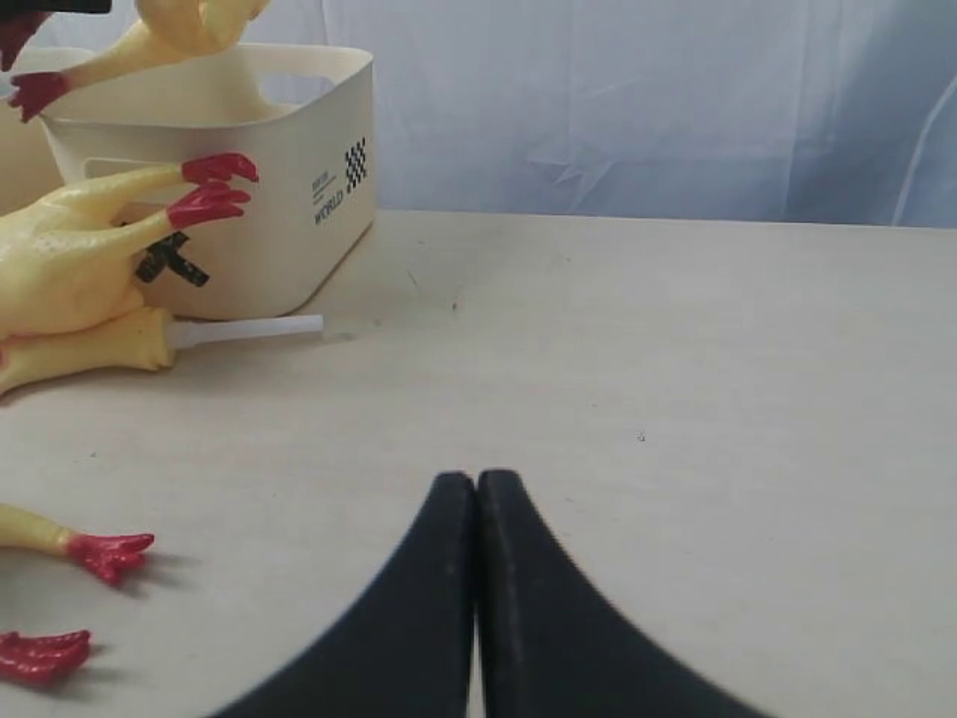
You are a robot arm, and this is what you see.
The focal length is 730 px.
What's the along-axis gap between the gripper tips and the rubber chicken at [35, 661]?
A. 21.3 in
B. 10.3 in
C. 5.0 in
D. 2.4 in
C.
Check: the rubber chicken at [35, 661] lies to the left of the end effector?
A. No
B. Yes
B.
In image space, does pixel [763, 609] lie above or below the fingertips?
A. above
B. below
B.
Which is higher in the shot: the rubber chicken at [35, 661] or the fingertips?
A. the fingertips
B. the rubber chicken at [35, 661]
A.
